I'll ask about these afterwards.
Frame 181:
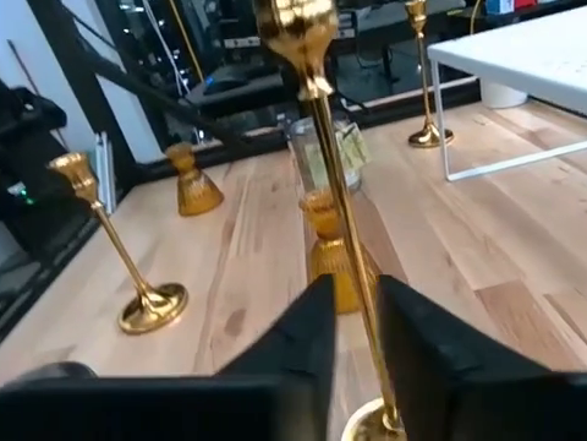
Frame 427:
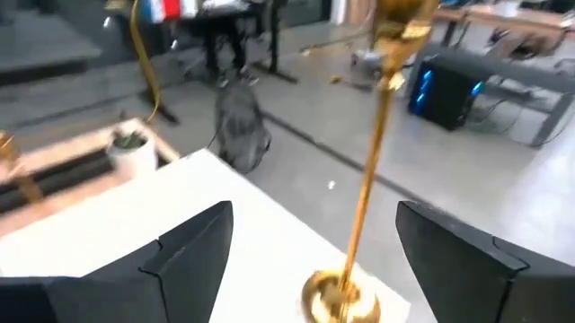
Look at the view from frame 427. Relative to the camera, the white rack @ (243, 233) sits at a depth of 303mm.
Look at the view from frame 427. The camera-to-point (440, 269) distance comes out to 81mm.
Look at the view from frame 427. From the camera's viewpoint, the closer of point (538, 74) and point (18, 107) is point (538, 74).
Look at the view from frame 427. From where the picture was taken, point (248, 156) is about 1839mm away.
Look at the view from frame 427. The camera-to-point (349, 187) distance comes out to 1933mm.
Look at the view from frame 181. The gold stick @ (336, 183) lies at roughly 137mm from the camera.
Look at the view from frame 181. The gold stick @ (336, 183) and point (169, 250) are 409mm apart.
